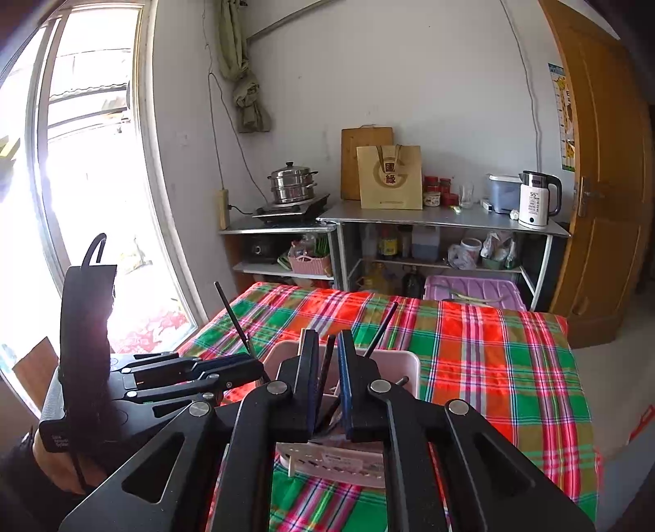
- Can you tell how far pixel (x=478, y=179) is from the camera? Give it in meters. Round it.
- 1.15 meters
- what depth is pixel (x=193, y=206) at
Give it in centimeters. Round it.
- 121 centimeters
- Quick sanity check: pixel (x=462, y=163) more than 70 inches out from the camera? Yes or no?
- No
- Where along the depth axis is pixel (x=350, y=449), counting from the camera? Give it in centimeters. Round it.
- 17 centimeters
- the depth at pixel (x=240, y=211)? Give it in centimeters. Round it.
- 152 centimeters
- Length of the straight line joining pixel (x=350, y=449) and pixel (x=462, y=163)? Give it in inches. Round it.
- 57 inches
